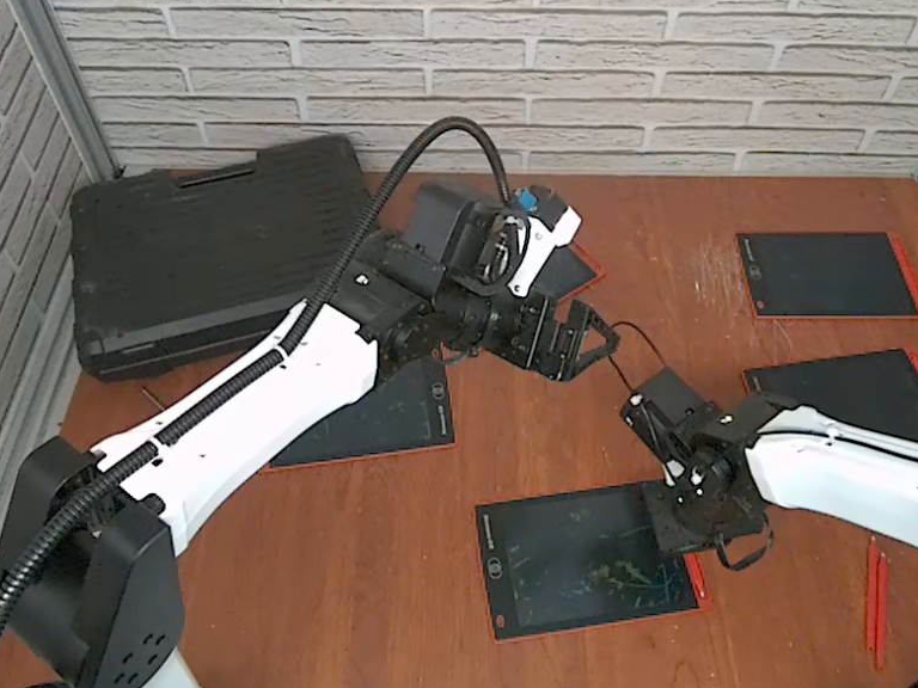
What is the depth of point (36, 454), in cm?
46.1
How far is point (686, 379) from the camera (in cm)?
102.5
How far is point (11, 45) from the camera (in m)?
1.02
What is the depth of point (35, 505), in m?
0.45
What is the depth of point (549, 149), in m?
1.24
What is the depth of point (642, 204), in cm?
120.3
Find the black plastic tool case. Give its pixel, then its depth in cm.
(193, 259), 106.4 cm
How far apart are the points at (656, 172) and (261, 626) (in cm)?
79.4
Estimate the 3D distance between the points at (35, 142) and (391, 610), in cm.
71.8
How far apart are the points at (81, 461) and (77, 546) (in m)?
0.07
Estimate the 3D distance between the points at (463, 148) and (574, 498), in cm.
53.0
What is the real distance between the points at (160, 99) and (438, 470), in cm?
63.5
